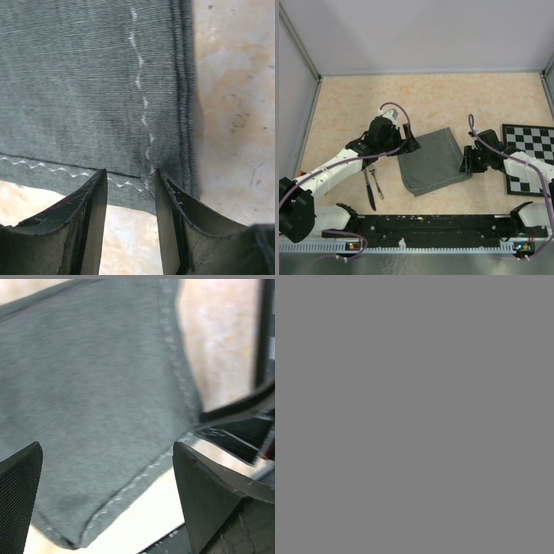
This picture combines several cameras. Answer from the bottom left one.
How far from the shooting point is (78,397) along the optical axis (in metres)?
0.24

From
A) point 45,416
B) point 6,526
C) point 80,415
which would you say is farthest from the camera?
point 80,415

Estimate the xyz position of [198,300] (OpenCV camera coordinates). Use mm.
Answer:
(81, -155, 341)

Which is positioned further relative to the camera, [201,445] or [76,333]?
[201,445]

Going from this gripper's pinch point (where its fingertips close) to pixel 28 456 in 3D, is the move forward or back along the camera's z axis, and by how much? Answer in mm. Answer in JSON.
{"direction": "back", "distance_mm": 32}

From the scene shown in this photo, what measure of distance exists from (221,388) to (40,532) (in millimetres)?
325

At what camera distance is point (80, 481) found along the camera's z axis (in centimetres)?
26.4

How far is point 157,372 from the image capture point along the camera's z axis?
309 millimetres

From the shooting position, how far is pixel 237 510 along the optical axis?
0.08m

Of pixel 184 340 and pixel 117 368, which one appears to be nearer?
pixel 117 368

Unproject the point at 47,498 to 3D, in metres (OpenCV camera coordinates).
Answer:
(-0.092, 0.083, 0.243)

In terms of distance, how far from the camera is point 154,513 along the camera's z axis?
1.162 feet

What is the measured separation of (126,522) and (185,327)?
266 mm

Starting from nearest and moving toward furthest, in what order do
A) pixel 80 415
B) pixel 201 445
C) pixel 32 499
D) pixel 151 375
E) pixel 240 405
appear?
pixel 32 499 → pixel 80 415 → pixel 151 375 → pixel 240 405 → pixel 201 445

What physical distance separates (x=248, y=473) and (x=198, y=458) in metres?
0.44

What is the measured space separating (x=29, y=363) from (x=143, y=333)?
0.442 feet

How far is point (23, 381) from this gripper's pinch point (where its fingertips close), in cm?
11.6

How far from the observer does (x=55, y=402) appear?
0.23 m

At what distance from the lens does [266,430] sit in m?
0.29

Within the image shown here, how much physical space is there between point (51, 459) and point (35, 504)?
4.8cm

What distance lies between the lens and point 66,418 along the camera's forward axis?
23.9 cm

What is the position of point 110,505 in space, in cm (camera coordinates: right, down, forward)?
(-3.3, 10.6, 29.4)

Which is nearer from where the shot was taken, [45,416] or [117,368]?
[45,416]

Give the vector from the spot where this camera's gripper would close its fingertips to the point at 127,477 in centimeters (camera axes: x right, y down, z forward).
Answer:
(0.5, 5.5, 15.8)

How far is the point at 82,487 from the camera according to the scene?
267 mm

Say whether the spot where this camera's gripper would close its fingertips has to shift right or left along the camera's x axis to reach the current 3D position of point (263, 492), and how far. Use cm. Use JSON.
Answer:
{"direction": "right", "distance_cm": 5.6}
